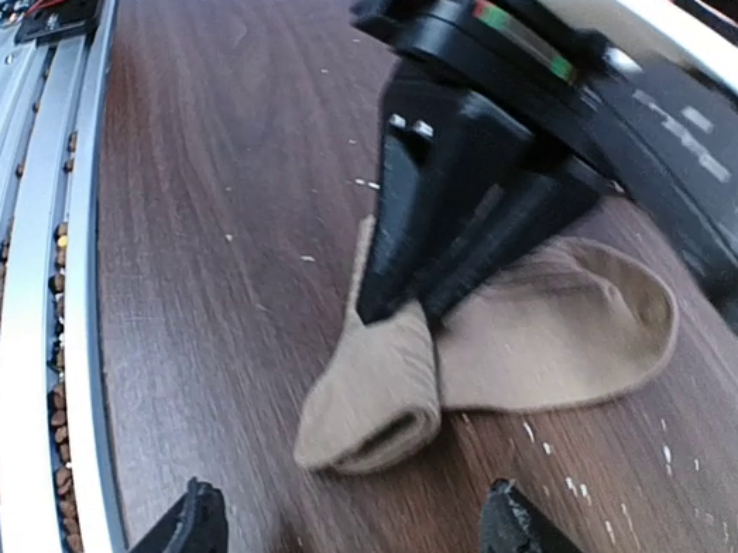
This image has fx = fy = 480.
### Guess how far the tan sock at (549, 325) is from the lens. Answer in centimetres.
I'd estimate 17.9 centimetres.

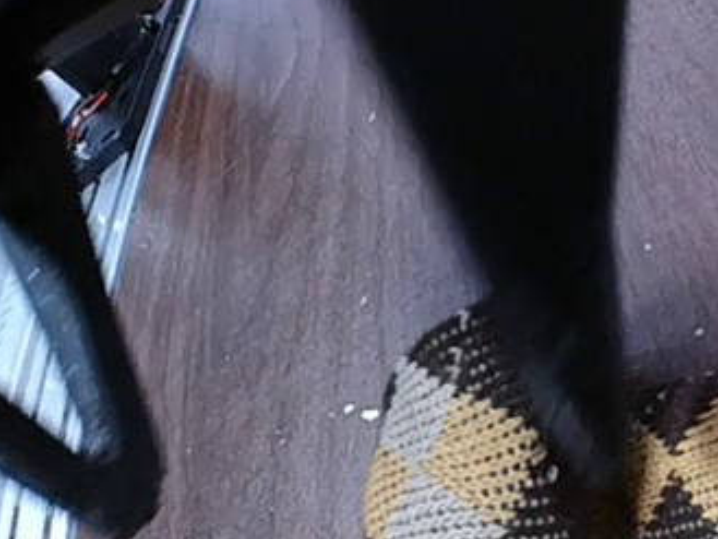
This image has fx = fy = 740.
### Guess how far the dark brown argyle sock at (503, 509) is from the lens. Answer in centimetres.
I'd estimate 8.2 centimetres.

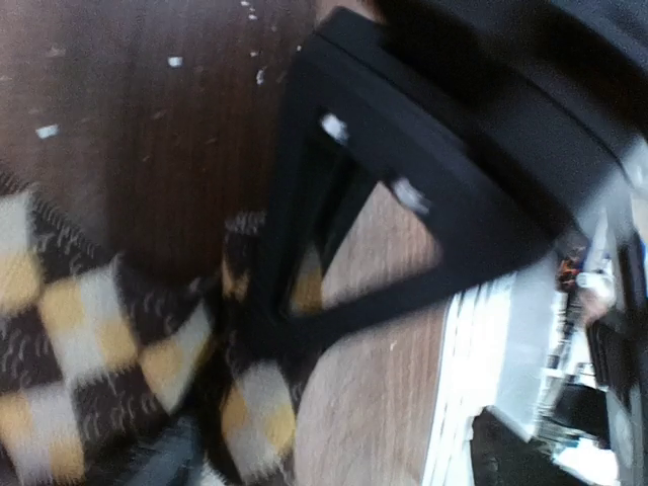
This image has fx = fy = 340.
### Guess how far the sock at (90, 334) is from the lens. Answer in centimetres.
I'd estimate 7.1 centimetres.

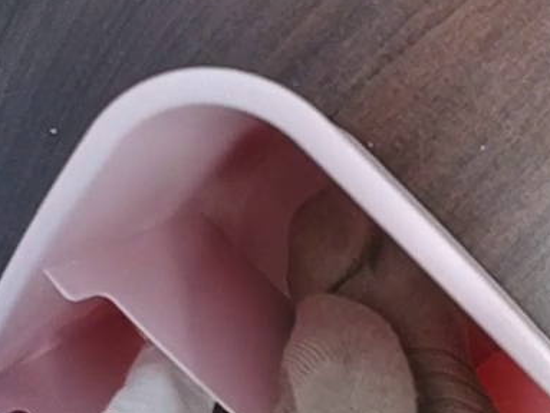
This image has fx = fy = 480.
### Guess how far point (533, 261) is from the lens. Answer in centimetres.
I'd estimate 14.3 centimetres.

